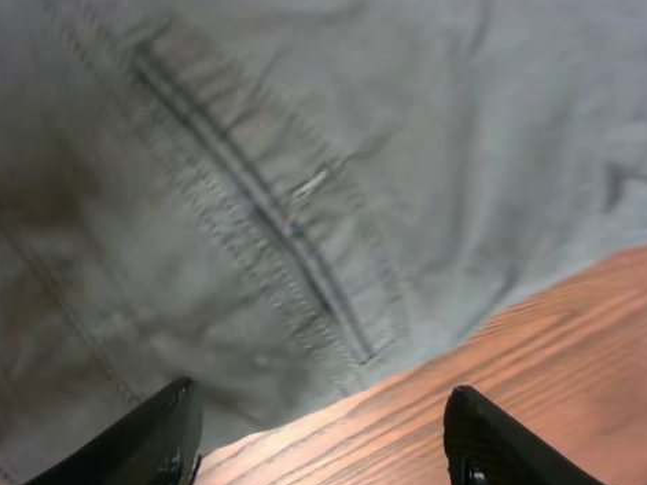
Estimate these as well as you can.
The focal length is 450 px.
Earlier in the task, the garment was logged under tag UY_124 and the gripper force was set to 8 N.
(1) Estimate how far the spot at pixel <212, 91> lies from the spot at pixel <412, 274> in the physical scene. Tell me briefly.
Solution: Roughly 12.5 cm in a straight line.
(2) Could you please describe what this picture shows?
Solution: A grey piece of fabric with stitched seams and a long, narrow zip-like opening lies on a reddish-brown wooden surface, with two black gripper fingers at the bottom edge.
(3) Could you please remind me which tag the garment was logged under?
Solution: The garment was logged under tag UY_124.
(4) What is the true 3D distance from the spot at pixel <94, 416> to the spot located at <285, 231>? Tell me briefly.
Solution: That's roughly 11.0 cm.
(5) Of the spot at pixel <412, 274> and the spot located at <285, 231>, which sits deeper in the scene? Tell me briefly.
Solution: That's the spot at pixel <412, 274>.
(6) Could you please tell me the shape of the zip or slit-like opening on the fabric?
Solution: Long, narrow and straight
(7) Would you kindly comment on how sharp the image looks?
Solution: The image is rather soft and blurry, especially towards the right side.
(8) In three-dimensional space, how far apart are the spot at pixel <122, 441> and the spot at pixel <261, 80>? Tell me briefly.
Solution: My estimate is 14.4 cm.
